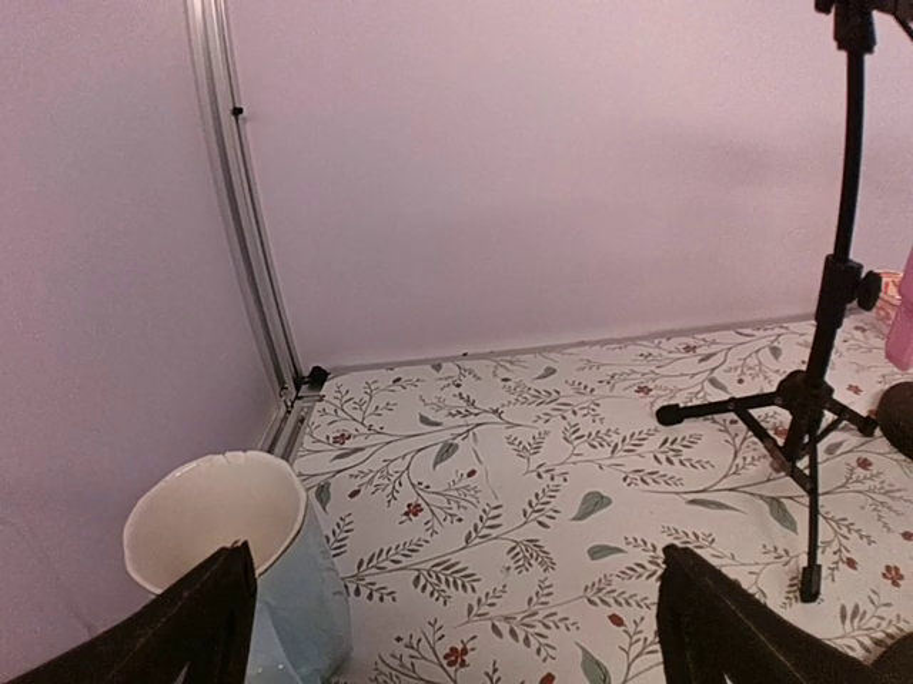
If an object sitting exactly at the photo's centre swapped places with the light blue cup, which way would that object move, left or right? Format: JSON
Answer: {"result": "left"}
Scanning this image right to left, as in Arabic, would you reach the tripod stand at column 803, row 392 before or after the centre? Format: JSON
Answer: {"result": "before"}
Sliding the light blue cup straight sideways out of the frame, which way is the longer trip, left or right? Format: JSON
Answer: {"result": "right"}
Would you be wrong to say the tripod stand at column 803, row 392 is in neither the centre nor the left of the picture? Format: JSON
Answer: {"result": "no"}
